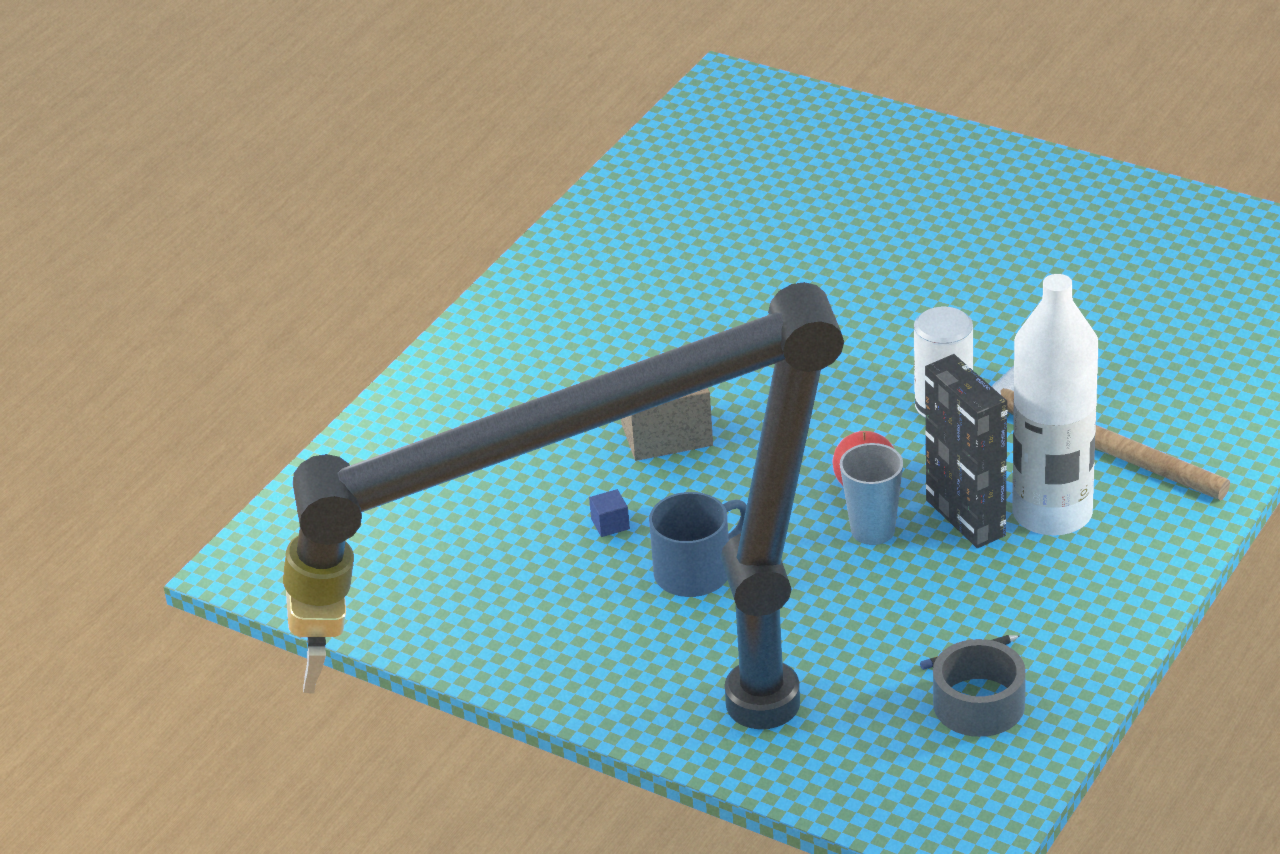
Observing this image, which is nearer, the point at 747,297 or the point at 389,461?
the point at 389,461

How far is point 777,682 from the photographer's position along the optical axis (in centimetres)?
328.5

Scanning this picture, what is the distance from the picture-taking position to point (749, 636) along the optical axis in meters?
3.238

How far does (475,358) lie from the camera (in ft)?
12.520

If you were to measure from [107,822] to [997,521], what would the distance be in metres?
1.622

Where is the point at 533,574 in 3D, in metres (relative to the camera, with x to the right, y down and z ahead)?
(-0.116, 0.161, 3.510)

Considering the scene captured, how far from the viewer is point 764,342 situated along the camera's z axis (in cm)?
300.9

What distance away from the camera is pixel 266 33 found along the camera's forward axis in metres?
6.159

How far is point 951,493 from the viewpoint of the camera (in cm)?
350.1

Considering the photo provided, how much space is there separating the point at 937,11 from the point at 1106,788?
205.2cm

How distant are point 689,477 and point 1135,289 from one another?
62.0 centimetres

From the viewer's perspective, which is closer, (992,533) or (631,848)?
(992,533)

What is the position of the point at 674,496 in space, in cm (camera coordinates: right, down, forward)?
(3.7, 7.5, 347.8)

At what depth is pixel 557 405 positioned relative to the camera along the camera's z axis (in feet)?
9.870

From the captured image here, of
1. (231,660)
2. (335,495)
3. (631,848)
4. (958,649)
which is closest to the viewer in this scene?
(335,495)

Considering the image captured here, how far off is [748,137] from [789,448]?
1.123 metres

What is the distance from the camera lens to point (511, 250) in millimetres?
3982

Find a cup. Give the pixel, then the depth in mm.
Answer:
[872,491], 3452 mm

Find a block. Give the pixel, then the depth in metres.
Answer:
(609, 513), 3.533 metres
